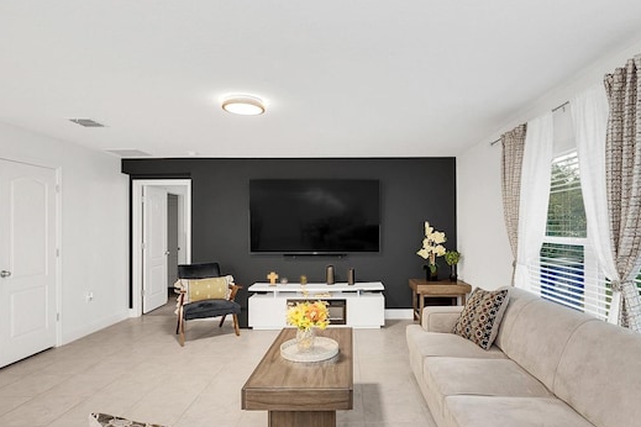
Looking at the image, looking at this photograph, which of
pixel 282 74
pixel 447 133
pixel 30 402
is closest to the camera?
pixel 282 74

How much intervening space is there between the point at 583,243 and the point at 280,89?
2652 millimetres

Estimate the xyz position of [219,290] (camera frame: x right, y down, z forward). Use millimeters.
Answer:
(-1375, 1065, 5363)

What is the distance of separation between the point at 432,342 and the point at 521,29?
91.2 inches

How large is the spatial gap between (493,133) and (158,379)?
172 inches

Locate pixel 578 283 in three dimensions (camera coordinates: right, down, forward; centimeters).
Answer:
(206, 56, 289)

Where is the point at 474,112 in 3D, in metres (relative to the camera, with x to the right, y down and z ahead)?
(1.47, -0.95, 3.55)

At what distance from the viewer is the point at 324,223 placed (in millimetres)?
5780

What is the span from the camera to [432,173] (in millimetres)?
5880

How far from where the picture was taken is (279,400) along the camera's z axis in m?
2.21

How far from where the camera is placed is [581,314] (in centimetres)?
230

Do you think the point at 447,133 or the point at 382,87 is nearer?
the point at 382,87

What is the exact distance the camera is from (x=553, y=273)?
3.25m

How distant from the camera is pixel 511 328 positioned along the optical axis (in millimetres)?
2798

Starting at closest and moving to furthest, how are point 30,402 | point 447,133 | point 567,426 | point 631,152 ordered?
point 567,426, point 631,152, point 30,402, point 447,133

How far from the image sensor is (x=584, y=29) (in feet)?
6.60

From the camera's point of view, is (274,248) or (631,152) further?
(274,248)

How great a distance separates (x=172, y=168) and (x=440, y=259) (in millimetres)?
4411

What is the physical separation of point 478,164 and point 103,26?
13.7 feet

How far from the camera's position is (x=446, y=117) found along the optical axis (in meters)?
3.73

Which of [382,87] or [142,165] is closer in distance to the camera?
[382,87]

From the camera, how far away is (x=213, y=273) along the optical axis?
18.4 ft

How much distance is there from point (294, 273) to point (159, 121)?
2954mm
